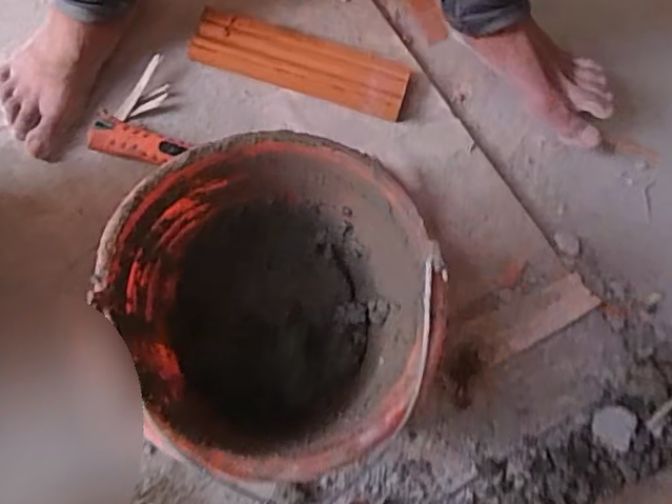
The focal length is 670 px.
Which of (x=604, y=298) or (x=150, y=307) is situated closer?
(x=150, y=307)

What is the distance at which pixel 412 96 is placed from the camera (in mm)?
711

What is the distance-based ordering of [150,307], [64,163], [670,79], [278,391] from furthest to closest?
[670,79], [64,163], [278,391], [150,307]

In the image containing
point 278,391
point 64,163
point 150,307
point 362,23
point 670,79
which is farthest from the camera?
point 670,79

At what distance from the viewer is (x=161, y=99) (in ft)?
2.183

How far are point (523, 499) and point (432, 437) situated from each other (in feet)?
0.299

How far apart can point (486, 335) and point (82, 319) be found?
373 millimetres

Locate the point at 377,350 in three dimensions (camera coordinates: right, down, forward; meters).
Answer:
(0.031, 0.076, 0.531)

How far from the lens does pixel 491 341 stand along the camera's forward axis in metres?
0.631

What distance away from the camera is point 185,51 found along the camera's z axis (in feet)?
2.247

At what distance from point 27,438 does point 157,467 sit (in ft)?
0.386

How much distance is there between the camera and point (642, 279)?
0.683 m

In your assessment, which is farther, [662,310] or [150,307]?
[662,310]

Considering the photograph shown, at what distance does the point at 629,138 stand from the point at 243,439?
0.514m

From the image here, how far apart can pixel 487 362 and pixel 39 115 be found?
1.603 feet

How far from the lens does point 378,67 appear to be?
0.701 meters

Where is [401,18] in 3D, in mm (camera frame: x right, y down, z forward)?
(74, -266, 746)

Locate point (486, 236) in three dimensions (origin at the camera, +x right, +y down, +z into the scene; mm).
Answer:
(147, -17, 669)

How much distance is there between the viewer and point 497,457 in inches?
23.86

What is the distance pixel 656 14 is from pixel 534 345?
49.3 centimetres

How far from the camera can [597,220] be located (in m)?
0.706

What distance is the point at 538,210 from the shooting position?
2.284 ft
